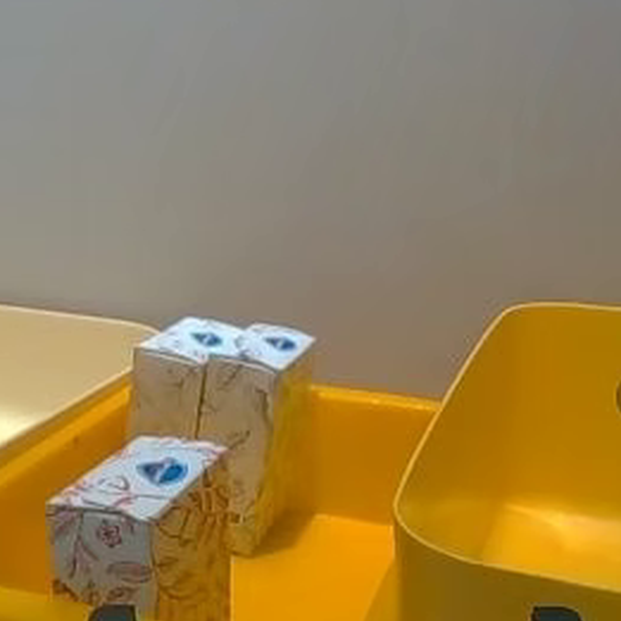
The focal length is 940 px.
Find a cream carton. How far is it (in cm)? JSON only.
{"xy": [170, 360], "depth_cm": 42.7}
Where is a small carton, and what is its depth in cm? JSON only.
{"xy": [139, 527], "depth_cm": 27.6}
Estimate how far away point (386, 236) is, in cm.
50.3
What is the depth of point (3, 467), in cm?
38.4
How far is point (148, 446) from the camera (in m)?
0.323
